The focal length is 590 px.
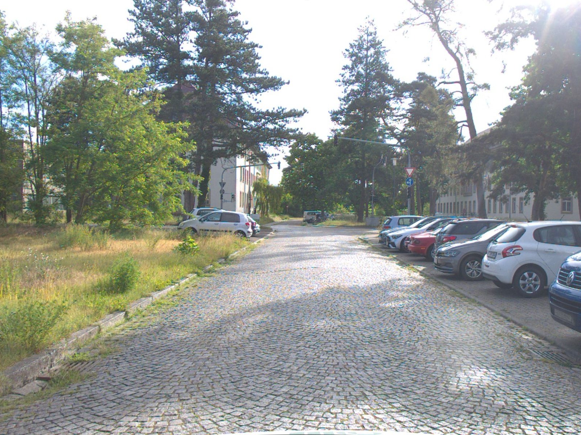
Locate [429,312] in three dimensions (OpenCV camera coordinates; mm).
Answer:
(2211, 1445, 9295)

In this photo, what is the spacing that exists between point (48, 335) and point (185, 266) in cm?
815

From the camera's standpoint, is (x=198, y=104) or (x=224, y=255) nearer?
(x=224, y=255)

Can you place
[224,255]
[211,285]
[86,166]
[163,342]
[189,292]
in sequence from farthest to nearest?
[86,166]
[224,255]
[211,285]
[189,292]
[163,342]

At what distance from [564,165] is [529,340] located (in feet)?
77.3

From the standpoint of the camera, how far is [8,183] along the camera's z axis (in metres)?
26.8

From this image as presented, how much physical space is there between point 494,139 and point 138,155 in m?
17.9

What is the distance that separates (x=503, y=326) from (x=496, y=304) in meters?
2.00

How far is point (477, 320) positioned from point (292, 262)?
9.63 m

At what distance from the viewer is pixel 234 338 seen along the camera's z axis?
7324 millimetres

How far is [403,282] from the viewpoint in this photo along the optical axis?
1360 cm

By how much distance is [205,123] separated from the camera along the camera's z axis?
46611mm

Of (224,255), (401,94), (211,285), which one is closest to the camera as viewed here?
(211,285)

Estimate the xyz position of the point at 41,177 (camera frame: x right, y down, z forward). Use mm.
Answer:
(-12180, -1888, 28968)

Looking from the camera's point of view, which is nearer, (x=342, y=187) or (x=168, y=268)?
(x=168, y=268)

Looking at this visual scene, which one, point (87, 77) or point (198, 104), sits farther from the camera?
point (198, 104)

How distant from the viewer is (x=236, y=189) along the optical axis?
79.1 metres

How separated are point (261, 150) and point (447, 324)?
1759 inches

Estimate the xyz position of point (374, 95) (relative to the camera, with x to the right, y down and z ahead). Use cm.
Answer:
(1049, -1455, 7287)

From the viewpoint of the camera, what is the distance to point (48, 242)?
908 inches

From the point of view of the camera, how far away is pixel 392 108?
75167 millimetres

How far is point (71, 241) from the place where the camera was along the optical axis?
2049 cm

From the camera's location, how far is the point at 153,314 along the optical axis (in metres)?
9.46
